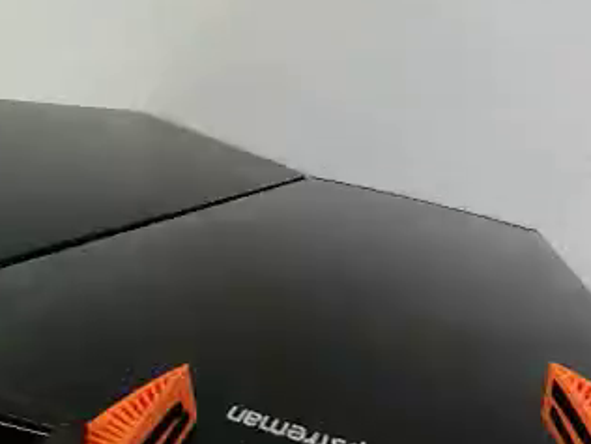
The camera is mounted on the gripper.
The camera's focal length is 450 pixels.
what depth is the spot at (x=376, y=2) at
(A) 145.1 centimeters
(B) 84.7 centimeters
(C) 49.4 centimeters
B
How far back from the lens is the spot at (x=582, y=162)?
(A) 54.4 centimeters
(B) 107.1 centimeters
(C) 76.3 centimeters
C
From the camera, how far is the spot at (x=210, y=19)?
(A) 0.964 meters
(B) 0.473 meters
A
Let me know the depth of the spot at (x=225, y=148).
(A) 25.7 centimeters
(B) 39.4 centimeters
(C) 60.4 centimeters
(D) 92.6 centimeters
D
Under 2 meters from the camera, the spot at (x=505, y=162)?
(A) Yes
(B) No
A
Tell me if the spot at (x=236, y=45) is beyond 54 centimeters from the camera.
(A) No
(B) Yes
B
